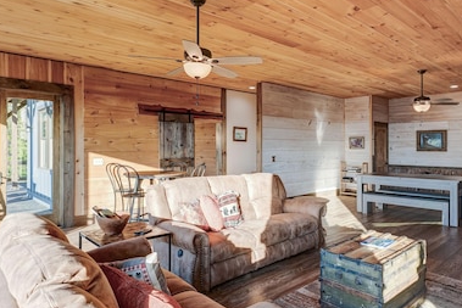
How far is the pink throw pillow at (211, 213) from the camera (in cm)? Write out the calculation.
Endpoints: (204, 195), (219, 231)
True span ≈ 41.6 cm
Span in pixels = √((219 - 204)² + (231 - 195)²) = 39 px
Focal length ≈ 340 px
Distance from the camera = focal length · true span / span in pixels = 340 · 41.6 / 39 = 362.7 cm
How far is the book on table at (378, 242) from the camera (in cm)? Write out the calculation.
Endpoints: (360, 241), (396, 241)
True span ≈ 31.2 cm
Span in pixels = 396 - 360 = 36 px
Distance from the camera = focal length · true span / span in pixels = 340 · 31.2 / 36 = 294.7 cm
